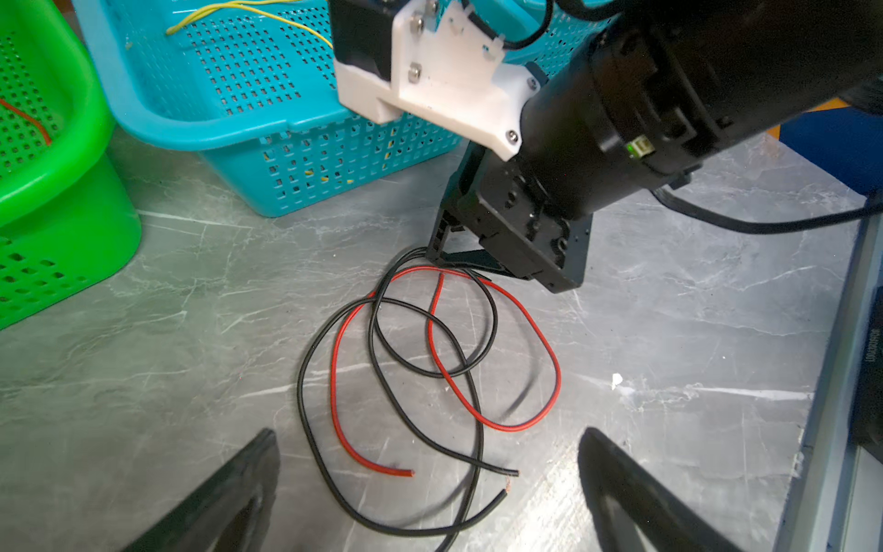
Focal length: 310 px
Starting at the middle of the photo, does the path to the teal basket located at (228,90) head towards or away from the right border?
Away from.

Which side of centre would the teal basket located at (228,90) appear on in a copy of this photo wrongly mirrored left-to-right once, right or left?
Right.

